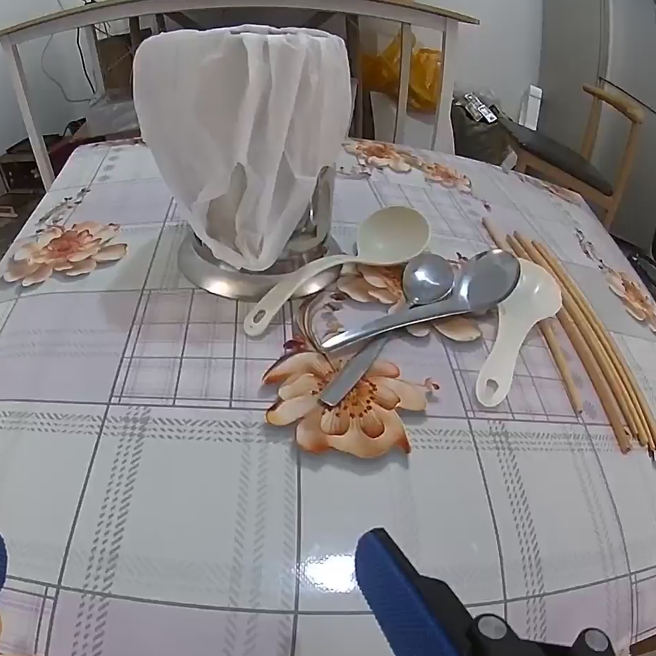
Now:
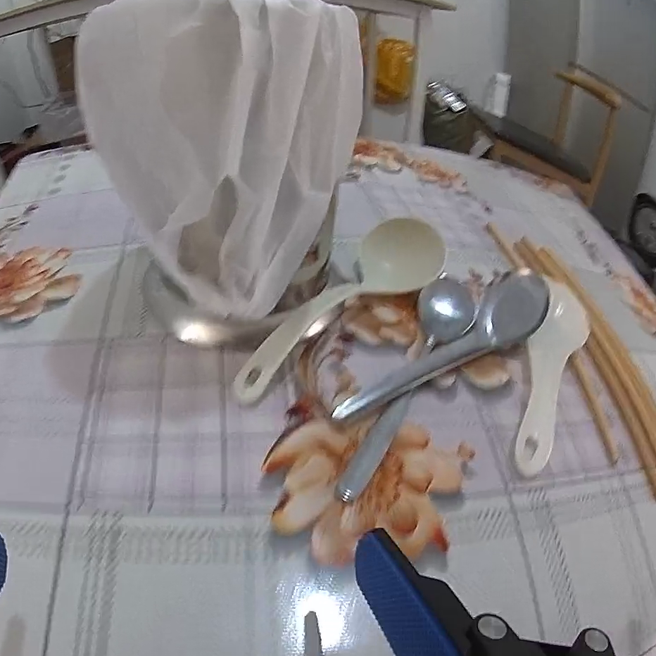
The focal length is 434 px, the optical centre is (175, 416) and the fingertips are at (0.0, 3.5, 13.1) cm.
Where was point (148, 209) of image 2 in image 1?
[184, 189]
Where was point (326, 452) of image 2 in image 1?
[313, 374]
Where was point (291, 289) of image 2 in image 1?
[293, 256]
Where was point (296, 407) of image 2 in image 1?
[292, 341]
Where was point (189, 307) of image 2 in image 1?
[214, 266]
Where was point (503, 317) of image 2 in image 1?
[477, 287]
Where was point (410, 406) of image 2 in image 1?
[385, 346]
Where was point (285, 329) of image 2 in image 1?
[286, 283]
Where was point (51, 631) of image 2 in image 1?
[87, 488]
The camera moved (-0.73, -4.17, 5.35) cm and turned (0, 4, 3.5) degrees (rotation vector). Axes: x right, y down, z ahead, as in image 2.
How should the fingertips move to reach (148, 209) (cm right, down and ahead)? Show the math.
Same point in image 1: (184, 189)
Lens distortion: too large to triangulate
Depth by eye ≈ 15.9 cm
Right of the camera ≈ -1.1 cm
Down from the camera ≈ -8.2 cm
From the fingertips = (right, down, depth) − fingertips = (-1.1, -8.2, 15.9) − (0.0, 3.5, 13.1) = (-1.1, -11.7, 2.8) cm
Between the fingers? no
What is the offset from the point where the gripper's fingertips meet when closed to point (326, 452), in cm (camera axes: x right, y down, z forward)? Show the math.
Same point in image 1: (313, 374)
Lens distortion: small
With the camera's turn undone = (313, 374) rotated by (0, -4, -3.5) degrees = (278, 368)
Disparity in y = 368 − 452 = -84 px
Pixels from centre = 368 − 416 = -48 px
Depth = (focal length × move down − pixels from centre × move ahead) ÷ disparity = (434 × (-4.17) − (-48) × 5.35) ÷ (-84) = (-1809.78 − (-256.8)) ÷ (-84) = -1552.98 ÷ (-84) = 18.5 cm
Right of the camera ≈ 6.7 cm
Down from the camera ≈ 1.6 cm
From the fingertips = (right, down, depth) − fingertips = (6.7, 1.6, 18.5) − (0.0, 3.5, 13.1) = (6.7, -1.9, 5.4) cm
Between the fingers? no
